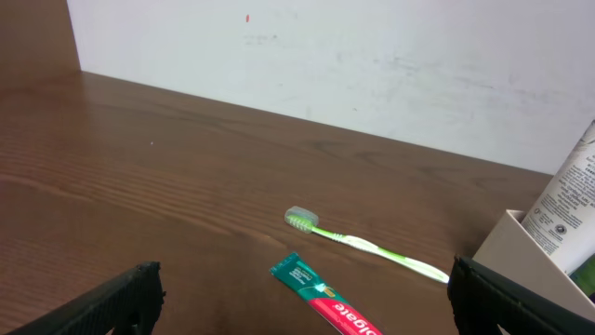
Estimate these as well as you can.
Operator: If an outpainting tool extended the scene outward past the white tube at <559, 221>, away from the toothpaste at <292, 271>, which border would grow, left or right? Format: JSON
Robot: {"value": "right"}
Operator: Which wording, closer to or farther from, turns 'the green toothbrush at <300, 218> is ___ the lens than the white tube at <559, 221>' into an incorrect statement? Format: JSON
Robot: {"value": "closer to"}
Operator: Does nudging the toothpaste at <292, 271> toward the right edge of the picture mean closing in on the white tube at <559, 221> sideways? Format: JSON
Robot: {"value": "yes"}
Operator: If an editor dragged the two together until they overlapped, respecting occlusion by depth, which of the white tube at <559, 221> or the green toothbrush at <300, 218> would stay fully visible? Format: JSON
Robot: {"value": "the white tube"}
